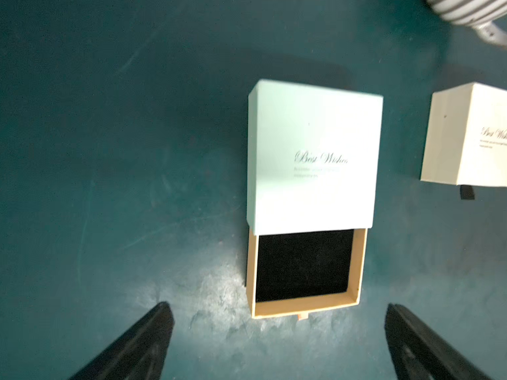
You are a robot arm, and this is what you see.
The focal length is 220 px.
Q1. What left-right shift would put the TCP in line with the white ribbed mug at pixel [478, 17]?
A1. Roughly 15.3 centimetres right for the white ribbed mug at pixel [478, 17].

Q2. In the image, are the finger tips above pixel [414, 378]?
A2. Yes.

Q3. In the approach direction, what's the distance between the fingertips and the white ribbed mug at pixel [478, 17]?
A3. I'd say 14.9 centimetres.

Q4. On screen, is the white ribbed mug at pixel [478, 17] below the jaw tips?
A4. No.

